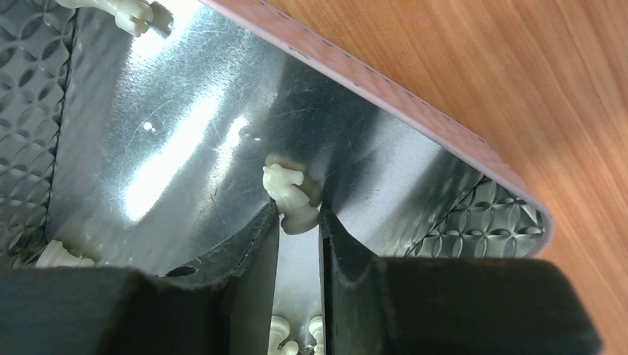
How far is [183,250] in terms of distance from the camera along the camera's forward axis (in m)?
0.173

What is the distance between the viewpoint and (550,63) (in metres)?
0.116

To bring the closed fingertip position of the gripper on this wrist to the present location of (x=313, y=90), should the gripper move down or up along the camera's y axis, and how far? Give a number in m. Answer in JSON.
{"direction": "up", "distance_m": 0.051}

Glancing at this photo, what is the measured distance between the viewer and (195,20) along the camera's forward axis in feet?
0.379

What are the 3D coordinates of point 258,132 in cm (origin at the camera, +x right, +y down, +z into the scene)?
(-2.2, -1.8, 13.5)

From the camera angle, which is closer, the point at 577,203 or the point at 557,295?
the point at 557,295

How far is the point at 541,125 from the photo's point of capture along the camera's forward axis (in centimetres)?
12.7

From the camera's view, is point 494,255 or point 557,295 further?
point 494,255

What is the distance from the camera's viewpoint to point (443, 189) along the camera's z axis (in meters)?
0.142

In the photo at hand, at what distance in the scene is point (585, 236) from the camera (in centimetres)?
15.1

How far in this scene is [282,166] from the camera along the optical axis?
14.2cm

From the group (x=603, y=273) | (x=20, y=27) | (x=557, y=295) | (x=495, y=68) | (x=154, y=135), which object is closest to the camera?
(x=557, y=295)

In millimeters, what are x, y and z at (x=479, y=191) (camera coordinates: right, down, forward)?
(71, 7, 134)

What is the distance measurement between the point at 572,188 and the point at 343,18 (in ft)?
0.406

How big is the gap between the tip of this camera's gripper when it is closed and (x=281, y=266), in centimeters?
4.0

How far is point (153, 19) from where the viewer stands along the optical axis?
0.116 meters

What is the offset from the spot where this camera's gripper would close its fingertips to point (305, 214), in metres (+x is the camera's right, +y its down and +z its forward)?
(0.004, 0.000, -0.007)

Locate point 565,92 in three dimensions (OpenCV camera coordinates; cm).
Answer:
(9.7, -3.2, 12.0)

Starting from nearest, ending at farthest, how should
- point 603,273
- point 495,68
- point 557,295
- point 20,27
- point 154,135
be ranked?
point 557,295
point 20,27
point 495,68
point 154,135
point 603,273

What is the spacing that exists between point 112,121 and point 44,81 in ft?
0.087

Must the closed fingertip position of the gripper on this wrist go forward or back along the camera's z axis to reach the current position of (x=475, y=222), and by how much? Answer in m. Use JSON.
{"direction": "back", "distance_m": 0.022}

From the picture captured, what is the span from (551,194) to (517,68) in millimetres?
63

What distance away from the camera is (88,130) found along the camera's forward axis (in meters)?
0.140

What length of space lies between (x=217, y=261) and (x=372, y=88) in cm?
6.1

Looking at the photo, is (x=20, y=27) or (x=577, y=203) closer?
(x=20, y=27)

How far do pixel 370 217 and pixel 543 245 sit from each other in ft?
0.233

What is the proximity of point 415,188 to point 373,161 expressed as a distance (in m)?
0.024
